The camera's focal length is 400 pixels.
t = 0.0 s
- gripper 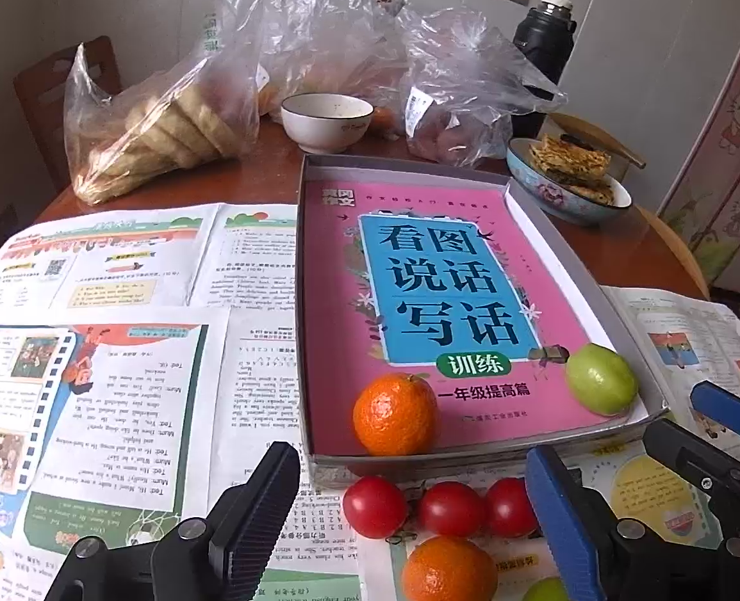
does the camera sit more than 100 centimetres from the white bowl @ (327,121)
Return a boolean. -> false
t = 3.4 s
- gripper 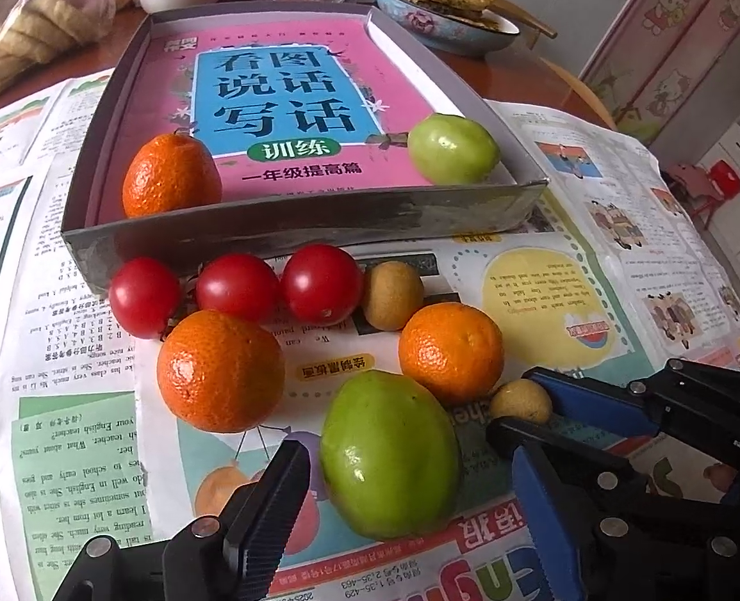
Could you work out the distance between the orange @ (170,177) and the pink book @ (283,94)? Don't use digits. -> fourteen centimetres
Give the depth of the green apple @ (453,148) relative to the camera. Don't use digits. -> eighteen centimetres
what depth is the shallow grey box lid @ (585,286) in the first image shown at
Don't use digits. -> twenty-nine centimetres
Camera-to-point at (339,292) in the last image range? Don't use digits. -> fourteen centimetres
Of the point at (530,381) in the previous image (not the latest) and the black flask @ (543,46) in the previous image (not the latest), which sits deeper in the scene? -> the black flask @ (543,46) in the previous image (not the latest)
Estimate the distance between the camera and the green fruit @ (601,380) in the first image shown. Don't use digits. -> twenty-one centimetres
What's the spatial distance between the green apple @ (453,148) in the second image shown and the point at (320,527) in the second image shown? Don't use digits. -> seventeen centimetres
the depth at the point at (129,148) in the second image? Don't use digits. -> eighteen centimetres
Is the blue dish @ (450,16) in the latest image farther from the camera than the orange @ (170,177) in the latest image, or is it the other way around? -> the blue dish
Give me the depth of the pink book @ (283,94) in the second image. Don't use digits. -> twenty-four centimetres
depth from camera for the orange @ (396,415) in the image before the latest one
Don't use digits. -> seventeen centimetres
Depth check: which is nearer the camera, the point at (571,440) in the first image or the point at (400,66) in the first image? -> the point at (571,440) in the first image
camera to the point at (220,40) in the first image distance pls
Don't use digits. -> thirty-one centimetres
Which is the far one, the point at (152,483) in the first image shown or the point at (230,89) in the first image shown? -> the point at (230,89) in the first image shown
